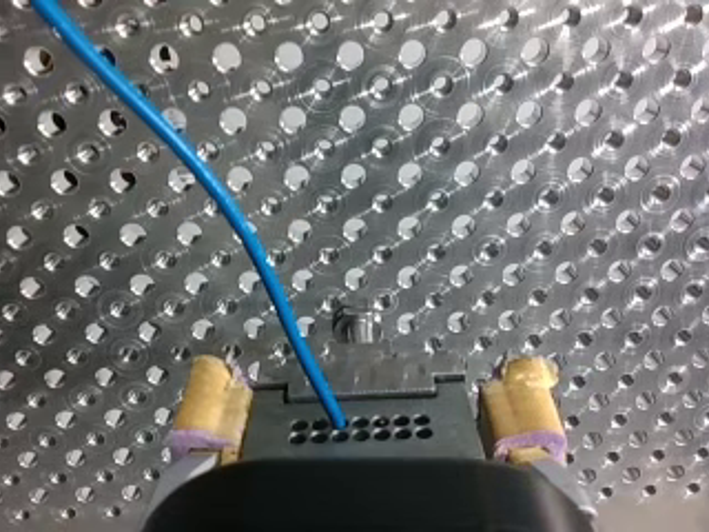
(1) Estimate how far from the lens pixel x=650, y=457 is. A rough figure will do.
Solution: Approx. 29 cm
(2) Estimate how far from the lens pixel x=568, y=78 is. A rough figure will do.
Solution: Approx. 22 cm
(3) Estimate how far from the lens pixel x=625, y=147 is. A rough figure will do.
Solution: Approx. 23 cm
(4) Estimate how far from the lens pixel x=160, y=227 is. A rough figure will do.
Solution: Approx. 24 cm
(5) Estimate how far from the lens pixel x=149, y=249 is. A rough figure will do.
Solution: Approx. 24 cm
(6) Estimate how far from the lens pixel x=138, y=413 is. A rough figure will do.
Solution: Approx. 27 cm
